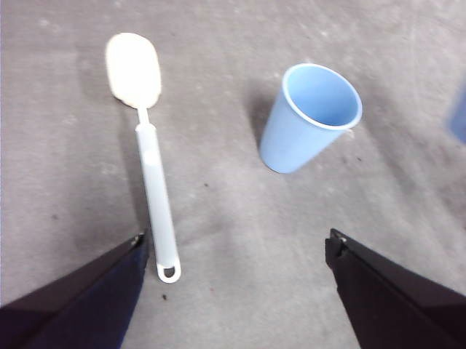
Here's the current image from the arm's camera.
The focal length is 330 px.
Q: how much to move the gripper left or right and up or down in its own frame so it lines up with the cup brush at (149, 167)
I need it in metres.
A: 0.090 m to the left, then 0.038 m down
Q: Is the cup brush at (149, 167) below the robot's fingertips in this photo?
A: no
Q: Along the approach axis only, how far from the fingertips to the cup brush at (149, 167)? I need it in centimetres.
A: 20.0 cm
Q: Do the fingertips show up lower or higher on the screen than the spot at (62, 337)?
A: higher
